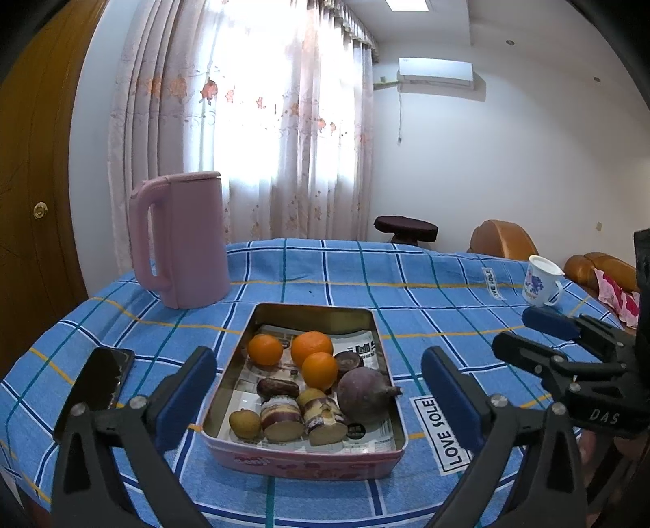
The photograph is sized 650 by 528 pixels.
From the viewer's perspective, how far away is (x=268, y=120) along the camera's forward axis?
117.6cm

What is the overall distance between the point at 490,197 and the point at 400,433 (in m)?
2.673

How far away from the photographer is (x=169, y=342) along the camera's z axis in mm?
279

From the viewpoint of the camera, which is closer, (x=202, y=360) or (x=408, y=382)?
(x=202, y=360)

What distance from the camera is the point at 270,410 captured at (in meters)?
0.179

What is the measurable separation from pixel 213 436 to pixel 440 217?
2.688m

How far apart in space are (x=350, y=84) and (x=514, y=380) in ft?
7.967

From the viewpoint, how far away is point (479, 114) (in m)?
1.720

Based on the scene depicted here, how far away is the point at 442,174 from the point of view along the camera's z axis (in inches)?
85.92

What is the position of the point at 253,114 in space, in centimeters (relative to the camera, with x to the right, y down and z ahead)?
(-33.7, -85.7, 107.1)

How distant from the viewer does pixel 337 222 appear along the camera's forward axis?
2.190 metres

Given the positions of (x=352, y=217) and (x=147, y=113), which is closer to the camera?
(x=147, y=113)

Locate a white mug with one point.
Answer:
[542,280]

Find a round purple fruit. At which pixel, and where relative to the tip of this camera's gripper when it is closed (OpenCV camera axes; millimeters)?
(363, 395), offset (37, 60, 52)

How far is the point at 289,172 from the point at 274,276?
1.098 m

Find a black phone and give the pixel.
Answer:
(99, 384)

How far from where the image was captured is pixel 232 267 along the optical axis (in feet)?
1.610

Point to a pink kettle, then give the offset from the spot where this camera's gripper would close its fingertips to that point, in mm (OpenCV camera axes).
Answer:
(180,240), offset (-205, -91, 200)

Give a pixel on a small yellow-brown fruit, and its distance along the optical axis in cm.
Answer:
[244,424], 17.0 cm

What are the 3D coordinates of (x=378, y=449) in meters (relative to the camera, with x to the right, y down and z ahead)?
(0.052, 0.147, 0.171)

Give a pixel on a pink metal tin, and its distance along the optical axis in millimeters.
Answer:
(302,461), 134 millimeters

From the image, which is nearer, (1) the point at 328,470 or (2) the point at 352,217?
(1) the point at 328,470

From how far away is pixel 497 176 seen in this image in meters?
1.878
